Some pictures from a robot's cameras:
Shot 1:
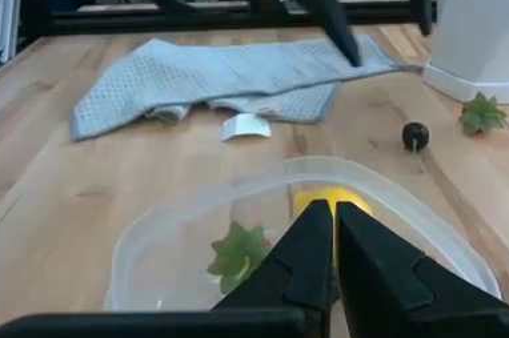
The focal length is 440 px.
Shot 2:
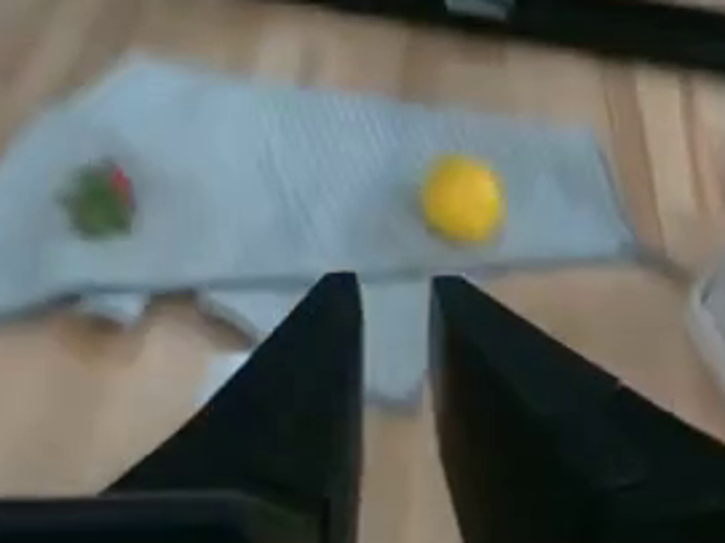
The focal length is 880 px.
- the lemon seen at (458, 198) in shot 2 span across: 4.5 cm
